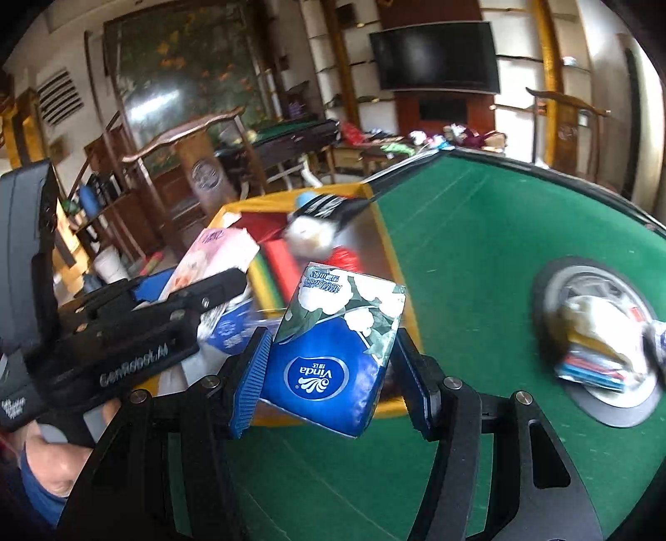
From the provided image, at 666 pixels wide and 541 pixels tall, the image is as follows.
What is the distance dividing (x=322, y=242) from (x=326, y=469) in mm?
188

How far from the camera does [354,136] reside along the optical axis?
2.489m

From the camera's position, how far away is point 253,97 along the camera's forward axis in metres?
2.521

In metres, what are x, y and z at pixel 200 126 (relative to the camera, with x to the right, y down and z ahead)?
(-0.390, -0.439, 0.612)

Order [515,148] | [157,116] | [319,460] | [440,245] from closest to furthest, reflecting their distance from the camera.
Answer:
[319,460] < [440,245] < [515,148] < [157,116]

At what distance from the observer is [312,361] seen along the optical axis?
100mm

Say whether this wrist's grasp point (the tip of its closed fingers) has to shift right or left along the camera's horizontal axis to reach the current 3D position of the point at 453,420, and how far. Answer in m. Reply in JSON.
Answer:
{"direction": "right", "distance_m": 0.034}

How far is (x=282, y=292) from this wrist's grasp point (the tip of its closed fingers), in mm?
88

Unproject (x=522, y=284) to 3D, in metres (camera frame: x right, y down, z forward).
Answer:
(0.200, 0.013, 0.212)

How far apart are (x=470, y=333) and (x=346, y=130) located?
2808 mm

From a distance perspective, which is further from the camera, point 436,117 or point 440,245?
point 436,117

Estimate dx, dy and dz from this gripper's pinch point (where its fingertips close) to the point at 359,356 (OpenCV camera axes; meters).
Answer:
(0.011, -0.003, -0.031)

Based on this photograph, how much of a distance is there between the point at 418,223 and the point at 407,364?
280 millimetres

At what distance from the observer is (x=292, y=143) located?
1.594m

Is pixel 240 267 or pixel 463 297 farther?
pixel 463 297

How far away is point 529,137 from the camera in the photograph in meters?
1.437

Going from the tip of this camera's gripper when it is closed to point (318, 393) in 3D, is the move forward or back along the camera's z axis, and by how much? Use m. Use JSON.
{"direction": "back", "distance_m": 0.036}

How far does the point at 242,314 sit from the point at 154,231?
2584 mm

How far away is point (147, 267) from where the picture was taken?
1934 mm

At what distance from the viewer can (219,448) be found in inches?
1.98

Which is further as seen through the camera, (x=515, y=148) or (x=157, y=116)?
(x=157, y=116)

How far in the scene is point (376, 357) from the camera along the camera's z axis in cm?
9.8

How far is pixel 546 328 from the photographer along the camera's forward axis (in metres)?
0.167

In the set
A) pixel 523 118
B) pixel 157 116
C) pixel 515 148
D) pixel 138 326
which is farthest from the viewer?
pixel 157 116

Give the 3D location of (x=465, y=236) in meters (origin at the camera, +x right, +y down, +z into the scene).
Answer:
(0.172, -0.045, 0.291)

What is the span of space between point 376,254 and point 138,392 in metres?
0.207

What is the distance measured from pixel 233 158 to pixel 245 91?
1.774 meters
